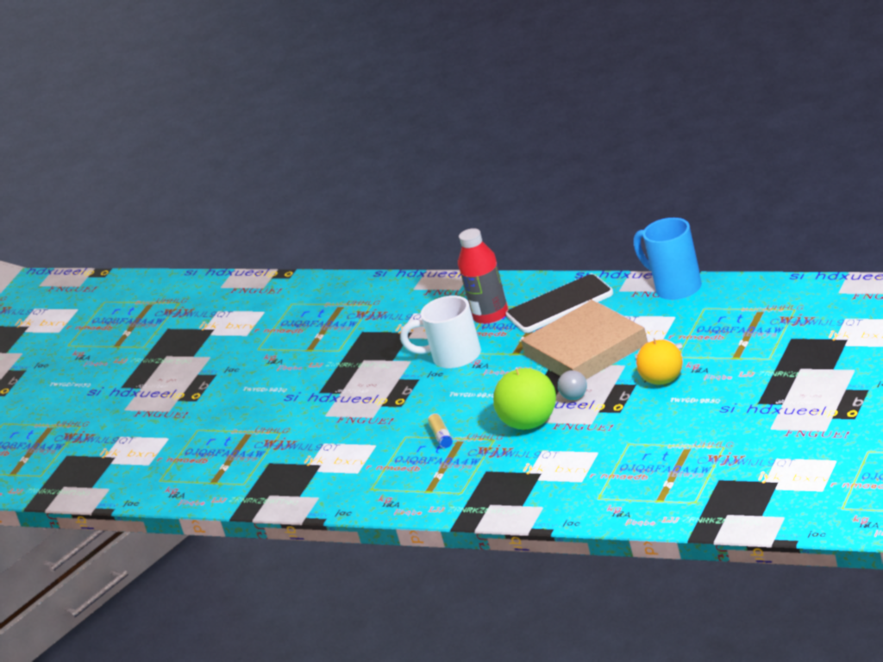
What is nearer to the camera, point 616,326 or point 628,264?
point 616,326

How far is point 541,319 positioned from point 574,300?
0.194ft

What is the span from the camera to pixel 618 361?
413.8 centimetres

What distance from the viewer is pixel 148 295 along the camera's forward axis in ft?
15.131

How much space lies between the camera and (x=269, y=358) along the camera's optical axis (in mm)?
4365

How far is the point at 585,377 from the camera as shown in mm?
4072

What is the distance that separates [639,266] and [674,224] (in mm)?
1865

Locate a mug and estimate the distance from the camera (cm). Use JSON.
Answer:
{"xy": [670, 258], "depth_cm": 420.6}

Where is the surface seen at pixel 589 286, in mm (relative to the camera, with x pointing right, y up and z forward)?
(211, 63, 4311)

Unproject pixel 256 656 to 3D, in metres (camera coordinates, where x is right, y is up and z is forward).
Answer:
(-0.322, -0.567, 5.277)

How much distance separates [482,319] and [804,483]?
68.0cm

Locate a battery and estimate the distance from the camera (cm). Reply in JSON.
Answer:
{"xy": [440, 431], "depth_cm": 405.8}

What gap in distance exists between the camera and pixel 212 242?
6.628 m

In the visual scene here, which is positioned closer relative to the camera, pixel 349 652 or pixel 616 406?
pixel 616 406

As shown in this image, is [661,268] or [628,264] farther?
[628,264]

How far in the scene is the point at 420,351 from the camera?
4.243m

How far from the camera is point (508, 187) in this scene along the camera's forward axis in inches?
256.97

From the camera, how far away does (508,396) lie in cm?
400.4

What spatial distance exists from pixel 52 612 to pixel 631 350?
5.467ft
